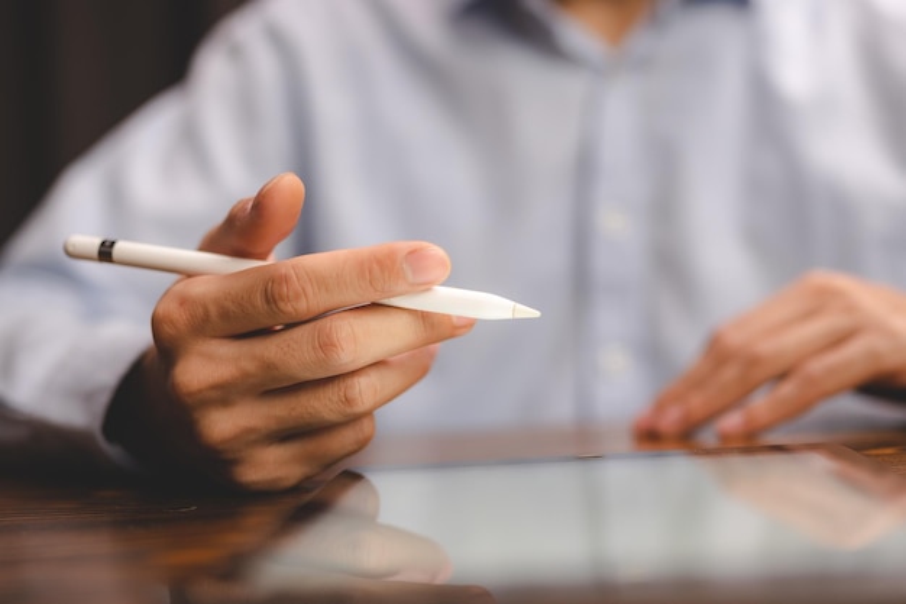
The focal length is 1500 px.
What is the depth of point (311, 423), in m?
0.521
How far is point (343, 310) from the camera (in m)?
0.508
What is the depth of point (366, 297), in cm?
49.4
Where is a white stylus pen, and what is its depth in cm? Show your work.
Pixel: (229, 265)
Edge pixels: (64, 244), (537, 313)
Size in pixels = √((537 - 64)² + (313 - 244)²) = 478 px
Physical size ≈ 16.6 cm
Distance = focal length × physical size / size in pixels = 1500 × 16.6 / 478 = 52.1 cm
